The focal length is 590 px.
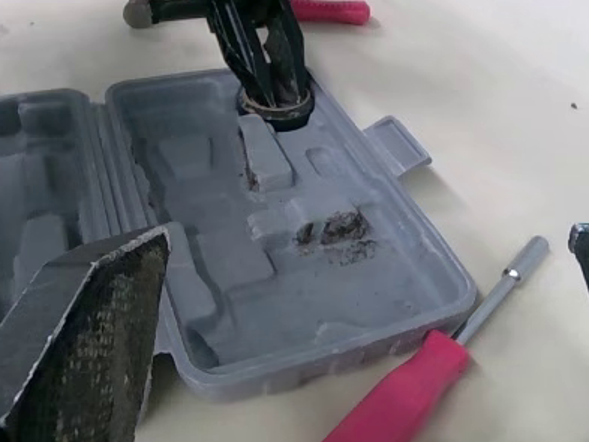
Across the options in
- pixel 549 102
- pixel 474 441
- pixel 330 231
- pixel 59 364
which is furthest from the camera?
pixel 549 102

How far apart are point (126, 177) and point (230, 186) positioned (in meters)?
0.048

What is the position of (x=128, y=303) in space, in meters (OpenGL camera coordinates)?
(-0.023, -0.011, -0.082)

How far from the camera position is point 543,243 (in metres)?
0.276

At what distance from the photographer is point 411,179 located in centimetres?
31.1

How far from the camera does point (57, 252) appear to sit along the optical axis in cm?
23.8

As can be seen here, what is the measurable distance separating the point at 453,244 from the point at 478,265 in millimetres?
16

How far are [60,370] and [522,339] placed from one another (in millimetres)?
217

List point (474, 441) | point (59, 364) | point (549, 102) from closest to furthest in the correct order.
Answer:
1. point (59, 364)
2. point (474, 441)
3. point (549, 102)

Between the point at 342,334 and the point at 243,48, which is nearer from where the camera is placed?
the point at 342,334

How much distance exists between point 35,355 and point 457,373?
0.605ft

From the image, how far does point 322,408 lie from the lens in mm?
212

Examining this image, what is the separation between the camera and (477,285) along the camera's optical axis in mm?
259

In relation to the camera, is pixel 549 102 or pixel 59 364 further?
pixel 549 102

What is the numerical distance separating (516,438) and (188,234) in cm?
15.4

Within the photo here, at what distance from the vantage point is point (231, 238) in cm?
25.8

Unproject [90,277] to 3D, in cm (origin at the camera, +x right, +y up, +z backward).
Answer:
(-2.4, -0.7, -7.1)

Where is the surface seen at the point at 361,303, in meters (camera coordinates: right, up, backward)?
(0.027, -0.033, -0.237)

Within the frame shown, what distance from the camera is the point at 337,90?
1.208 feet

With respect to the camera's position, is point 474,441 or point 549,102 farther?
point 549,102

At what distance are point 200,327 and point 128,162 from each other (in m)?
0.099

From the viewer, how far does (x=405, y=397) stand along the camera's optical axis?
199mm

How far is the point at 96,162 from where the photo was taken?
280 mm
